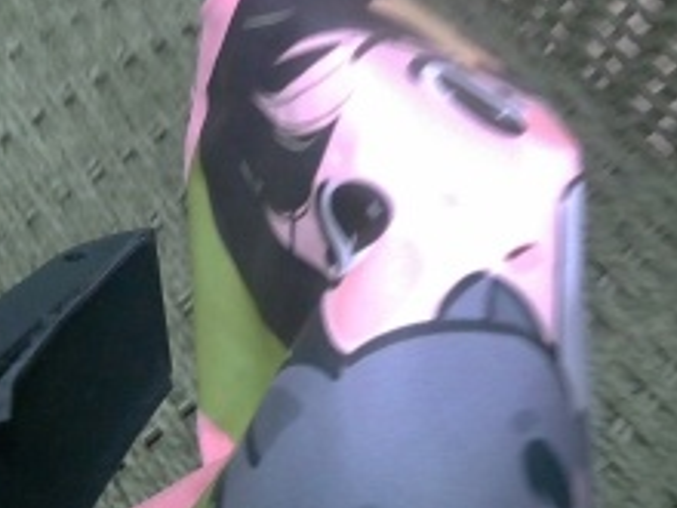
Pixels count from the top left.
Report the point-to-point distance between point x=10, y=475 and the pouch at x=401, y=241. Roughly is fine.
56 mm
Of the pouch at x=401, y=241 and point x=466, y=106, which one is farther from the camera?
point x=466, y=106
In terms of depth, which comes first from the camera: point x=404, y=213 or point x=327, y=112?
point x=404, y=213
